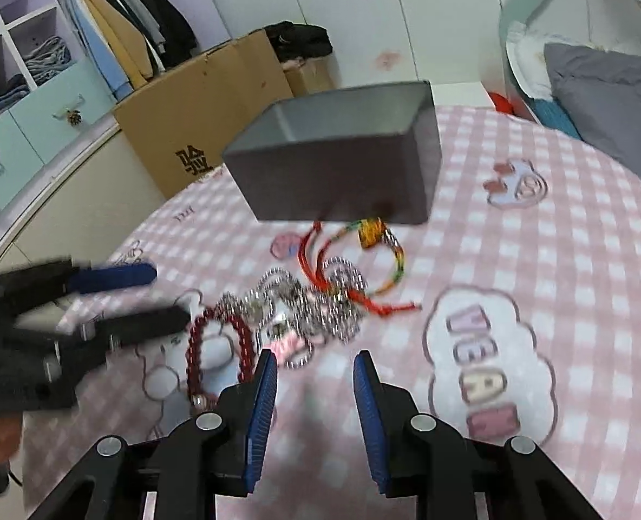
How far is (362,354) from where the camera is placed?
0.118 metres

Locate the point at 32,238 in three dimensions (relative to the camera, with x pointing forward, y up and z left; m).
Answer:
(0.635, 0.068, 0.754)

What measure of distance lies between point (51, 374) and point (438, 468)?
0.117 meters

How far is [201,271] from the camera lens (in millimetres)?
250

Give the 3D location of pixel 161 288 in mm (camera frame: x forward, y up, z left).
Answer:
(253, -22, 130)

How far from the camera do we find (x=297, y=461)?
0.428ft

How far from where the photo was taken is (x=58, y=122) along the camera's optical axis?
29.18 inches

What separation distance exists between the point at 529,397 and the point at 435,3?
1.366 metres

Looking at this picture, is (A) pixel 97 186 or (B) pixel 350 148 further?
(A) pixel 97 186

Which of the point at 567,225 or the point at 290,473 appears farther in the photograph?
the point at 567,225

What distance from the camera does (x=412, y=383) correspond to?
0.462ft

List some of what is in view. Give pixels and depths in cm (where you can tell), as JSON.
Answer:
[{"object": "grey metal tin", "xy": [341, 163], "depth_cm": 19.6}, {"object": "dark red bead bracelet", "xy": [217, 347]}, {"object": "pink checked tablecloth", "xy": [585, 260], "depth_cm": 14.8}]

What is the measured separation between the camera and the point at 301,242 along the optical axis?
0.710 feet

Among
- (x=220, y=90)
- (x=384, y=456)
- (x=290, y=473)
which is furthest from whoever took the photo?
(x=220, y=90)

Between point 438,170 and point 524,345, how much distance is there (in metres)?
0.147

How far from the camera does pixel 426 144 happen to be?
0.199 metres

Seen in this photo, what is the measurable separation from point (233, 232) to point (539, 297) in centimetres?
22.9

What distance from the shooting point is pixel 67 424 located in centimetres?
17.8
